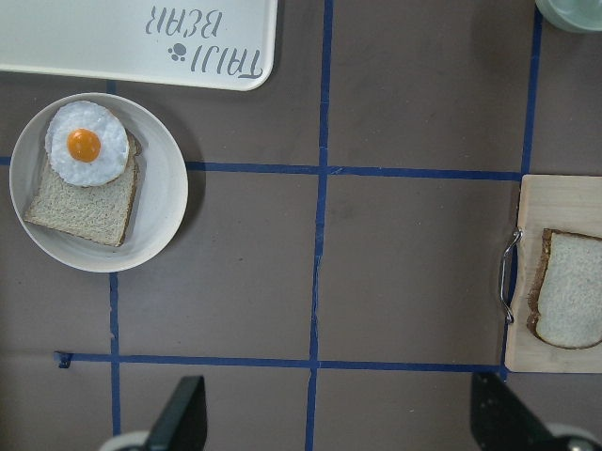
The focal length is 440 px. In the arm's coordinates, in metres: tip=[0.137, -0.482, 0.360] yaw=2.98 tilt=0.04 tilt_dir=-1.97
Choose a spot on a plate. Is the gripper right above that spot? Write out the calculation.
Plate: pixel (162, 192)
Spot straight below the gripper: (311, 253)
Error right in the image ≈ -0.171 m
Error up in the image ≈ 0.077 m
Image right, in the arm's axes = (cos(yaw), sin(yaw)) = (cos(2.98), sin(2.98)) = (-0.987, 0.161)
Image up, in the arm's axes = (-sin(yaw), cos(yaw)) = (-0.161, -0.987)
Move = error right * image right + error up * image up = -0.171 * (-0.987, 0.161) + 0.077 * (-0.161, -0.987) = (0.156, -0.104) m
New position = tip + move = (0.137, -0.482) + (0.156, -0.104) = (0.293, -0.586) m
Distance to move = sqrt(0.156^2 + (-0.104)^2) = 0.187 m
Lined up (within 0.02 m)? 0.187 >= 0.02, so no
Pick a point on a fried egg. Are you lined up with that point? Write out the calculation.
Fried egg: pixel (87, 138)
Spot straight below the gripper: (311, 253)
Error right in the image ≈ -0.240 m
Error up in the image ≈ 0.136 m
Image right, in the arm's axes = (cos(yaw), sin(yaw)) = (cos(2.98), sin(2.98)) = (-0.987, 0.161)
Image up, in the arm's axes = (-sin(yaw), cos(yaw)) = (-0.161, -0.987)
Move = error right * image right + error up * image up = -0.240 * (-0.987, 0.161) + 0.136 * (-0.161, -0.987) = (0.215, -0.173) m
New position = tip + move = (0.137, -0.482) + (0.215, -0.173) = (0.352, -0.655) m
Distance to move = sqrt(0.215^2 + (-0.173)^2) = 0.276 m
Lined up (within 0.02 m)? 0.276 >= 0.02, so no
